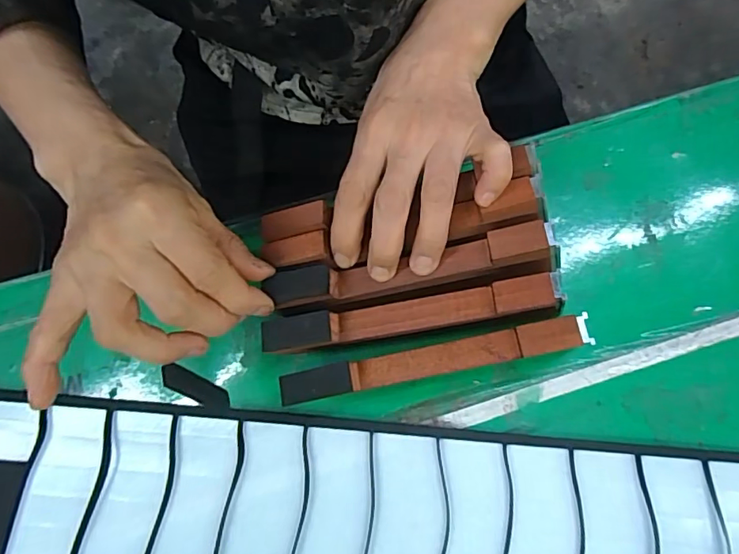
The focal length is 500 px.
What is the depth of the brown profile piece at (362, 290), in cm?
25.5
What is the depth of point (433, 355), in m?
0.235
